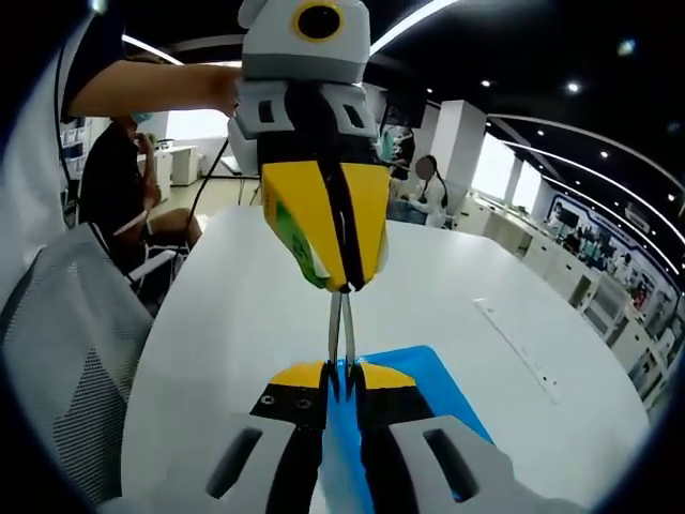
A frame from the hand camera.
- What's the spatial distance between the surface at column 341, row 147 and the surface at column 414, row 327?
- 30.4 cm.
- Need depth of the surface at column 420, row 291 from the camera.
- 42.2 cm.
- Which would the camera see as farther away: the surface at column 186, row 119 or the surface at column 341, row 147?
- The surface at column 186, row 119.
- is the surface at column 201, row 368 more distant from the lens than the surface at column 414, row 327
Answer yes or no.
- No.
